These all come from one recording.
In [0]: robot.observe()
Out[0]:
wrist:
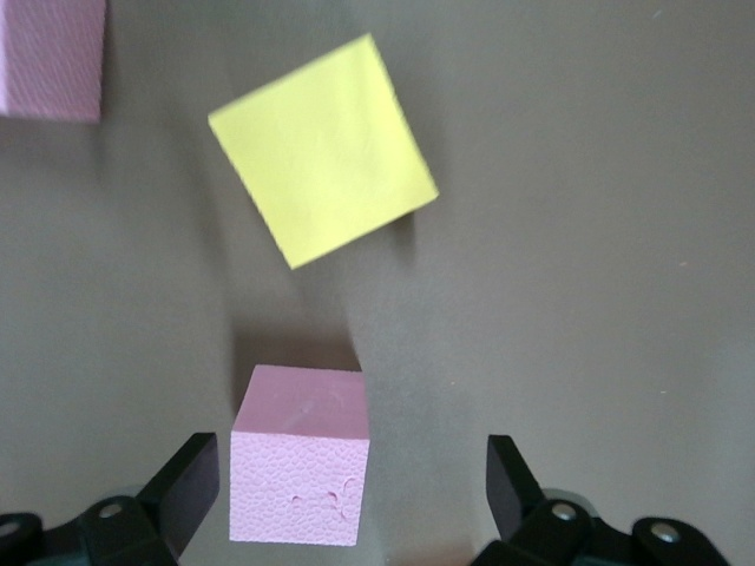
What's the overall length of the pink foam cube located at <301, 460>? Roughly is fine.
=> 84 mm
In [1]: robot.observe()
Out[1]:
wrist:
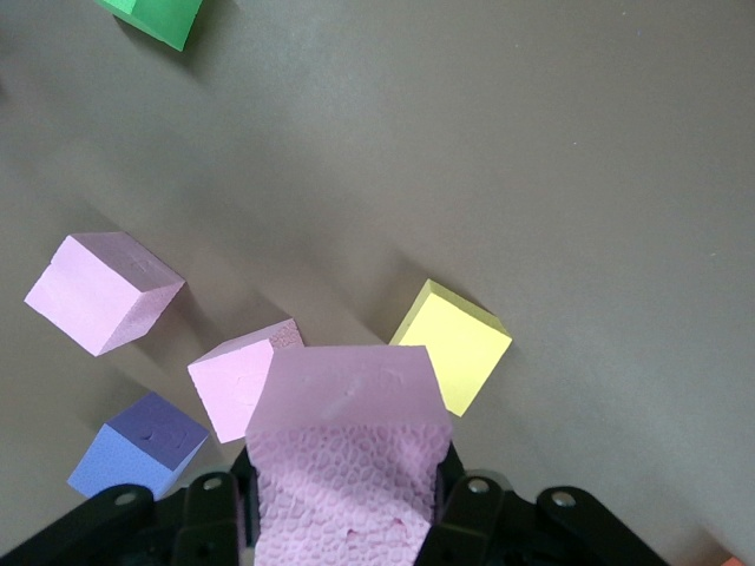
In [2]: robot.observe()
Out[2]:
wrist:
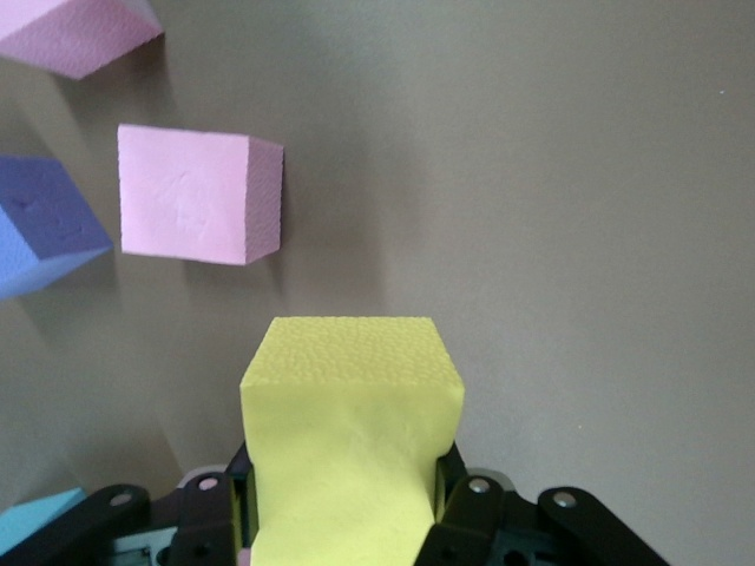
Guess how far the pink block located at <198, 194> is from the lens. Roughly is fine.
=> 215 mm
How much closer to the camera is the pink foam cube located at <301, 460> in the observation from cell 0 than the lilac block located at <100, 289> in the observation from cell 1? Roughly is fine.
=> 105 mm
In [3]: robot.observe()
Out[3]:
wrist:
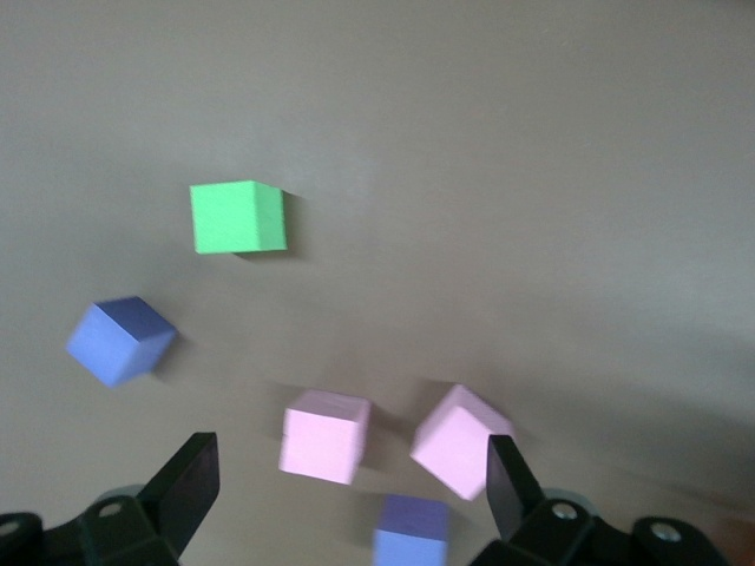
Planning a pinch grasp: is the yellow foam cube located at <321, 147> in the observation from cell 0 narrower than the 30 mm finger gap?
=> no
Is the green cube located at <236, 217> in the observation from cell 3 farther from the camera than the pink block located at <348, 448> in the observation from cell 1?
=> yes
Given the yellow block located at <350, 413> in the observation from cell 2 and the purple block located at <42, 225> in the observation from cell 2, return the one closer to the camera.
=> the yellow block
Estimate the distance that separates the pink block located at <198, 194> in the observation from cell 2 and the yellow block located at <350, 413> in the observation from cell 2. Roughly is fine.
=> 142 mm
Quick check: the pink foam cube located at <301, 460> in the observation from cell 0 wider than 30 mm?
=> yes
